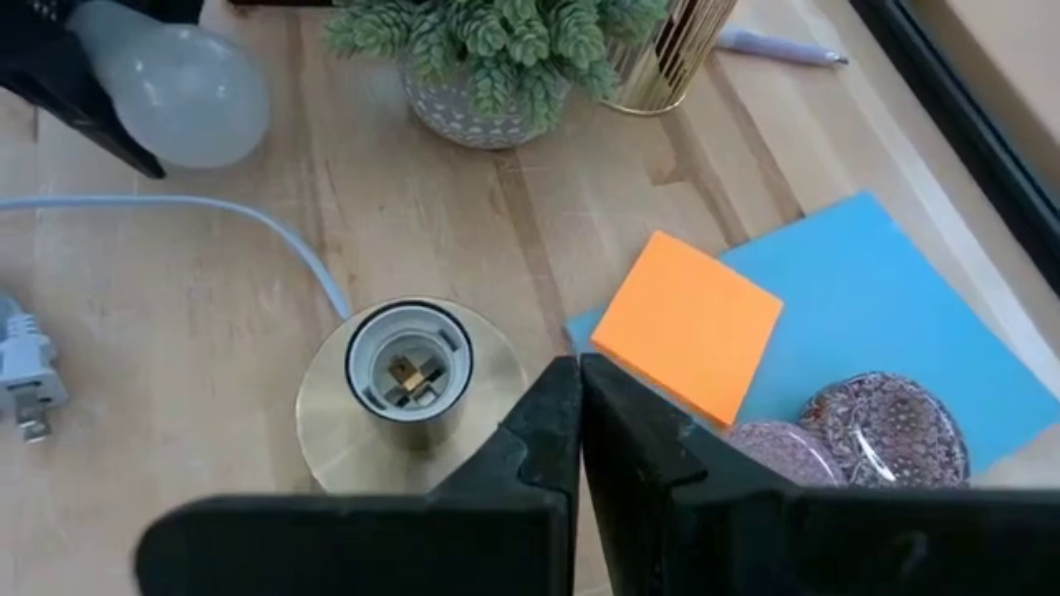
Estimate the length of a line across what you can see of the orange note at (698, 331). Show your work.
Real span ≈ 7.6 cm
Endpoints: (622, 285), (757, 367)
Apparent span = sqrt((757 - 622)^2 + (367 - 285)^2) = 158 px
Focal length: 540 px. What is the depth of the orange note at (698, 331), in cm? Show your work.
Distance from the camera = focal length * real span / apparent span = 540 * 7.6 / 158 = 26.0 cm
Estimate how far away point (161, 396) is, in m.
0.226
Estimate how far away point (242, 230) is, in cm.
26.0
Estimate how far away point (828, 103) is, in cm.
35.9
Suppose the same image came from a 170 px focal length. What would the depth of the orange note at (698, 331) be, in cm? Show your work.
Distance from the camera = focal length * real span / apparent span = 170 * 7.6 / 158 = 8.2 cm
